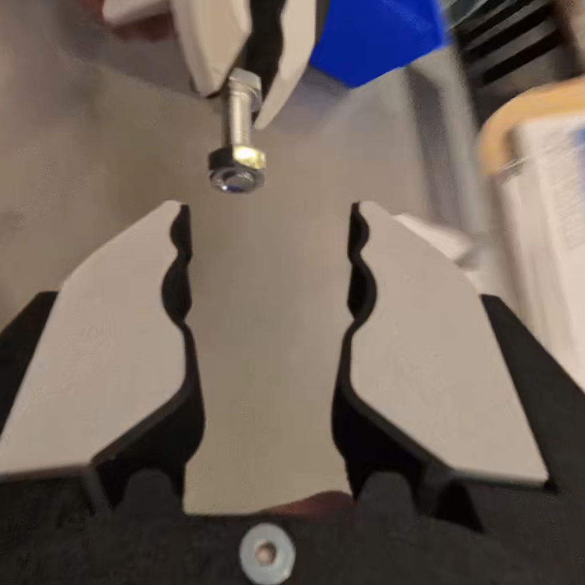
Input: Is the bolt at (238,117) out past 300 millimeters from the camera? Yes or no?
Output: no
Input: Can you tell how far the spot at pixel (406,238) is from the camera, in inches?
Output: 4.3 inches
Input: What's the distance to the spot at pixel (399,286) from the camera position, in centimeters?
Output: 9.5 centimeters
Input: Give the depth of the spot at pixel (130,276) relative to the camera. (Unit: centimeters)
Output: 9.4 centimeters
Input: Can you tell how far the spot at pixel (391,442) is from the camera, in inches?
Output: 2.8 inches
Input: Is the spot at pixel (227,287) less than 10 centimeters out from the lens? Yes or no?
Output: no
